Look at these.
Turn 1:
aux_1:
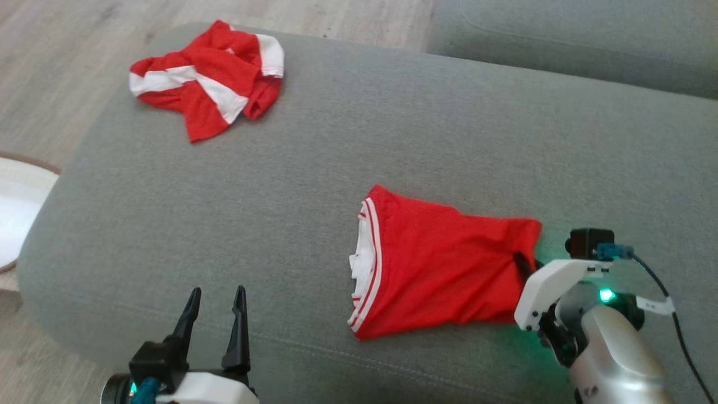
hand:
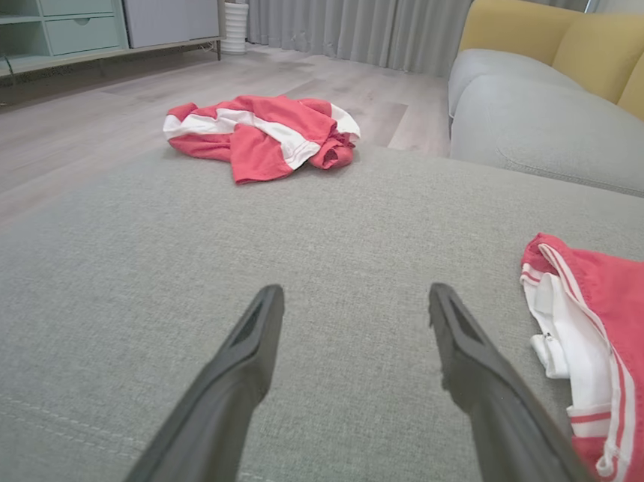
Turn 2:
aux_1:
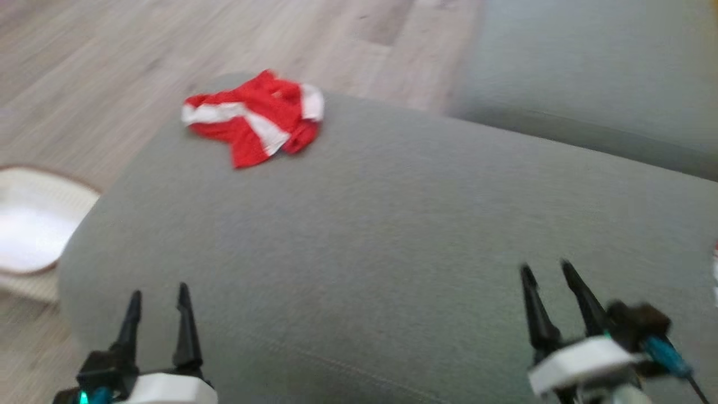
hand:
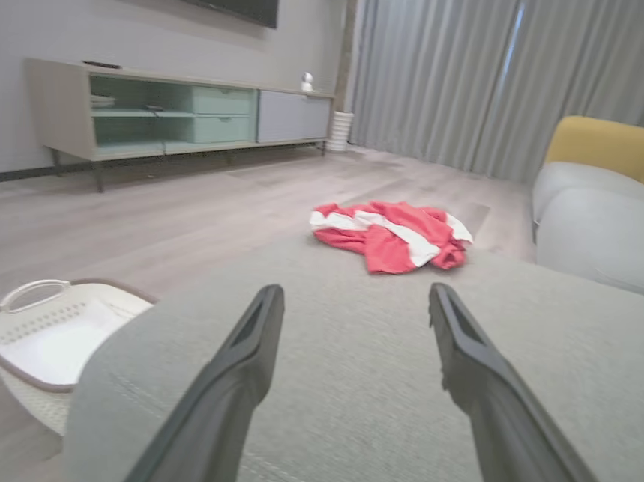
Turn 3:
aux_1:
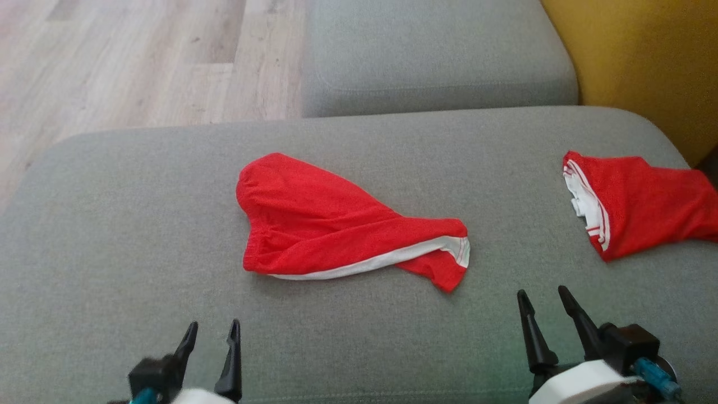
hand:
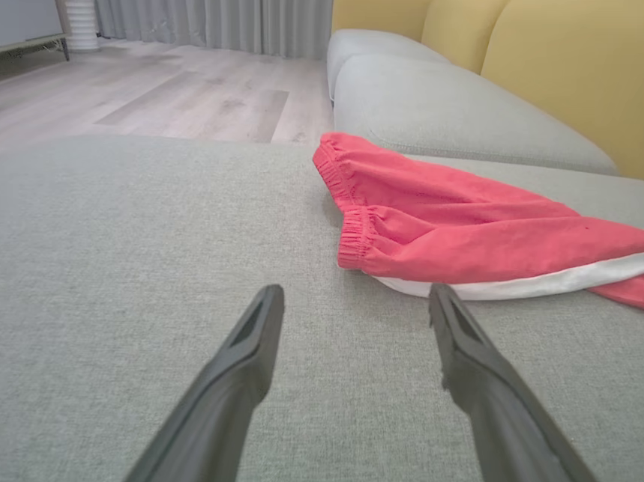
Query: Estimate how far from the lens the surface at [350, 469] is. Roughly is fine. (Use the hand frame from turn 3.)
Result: 17 centimetres
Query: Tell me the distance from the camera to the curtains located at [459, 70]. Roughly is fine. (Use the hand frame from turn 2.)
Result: 349 centimetres
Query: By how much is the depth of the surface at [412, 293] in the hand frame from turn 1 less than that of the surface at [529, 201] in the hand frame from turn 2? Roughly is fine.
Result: 245 centimetres
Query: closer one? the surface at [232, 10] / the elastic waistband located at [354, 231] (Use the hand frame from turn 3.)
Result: the elastic waistband located at [354, 231]
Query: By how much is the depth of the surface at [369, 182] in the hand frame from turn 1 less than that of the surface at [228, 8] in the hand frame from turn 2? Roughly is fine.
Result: 189 centimetres
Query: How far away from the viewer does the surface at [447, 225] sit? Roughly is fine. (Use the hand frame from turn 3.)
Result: 29 centimetres
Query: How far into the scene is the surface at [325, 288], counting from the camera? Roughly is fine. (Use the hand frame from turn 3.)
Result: 25 centimetres
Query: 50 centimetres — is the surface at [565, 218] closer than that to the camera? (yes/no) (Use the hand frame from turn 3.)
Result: yes
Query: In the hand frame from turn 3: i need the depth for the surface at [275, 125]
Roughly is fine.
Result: 178 centimetres
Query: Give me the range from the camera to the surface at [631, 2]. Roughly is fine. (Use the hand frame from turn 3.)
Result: 80 centimetres
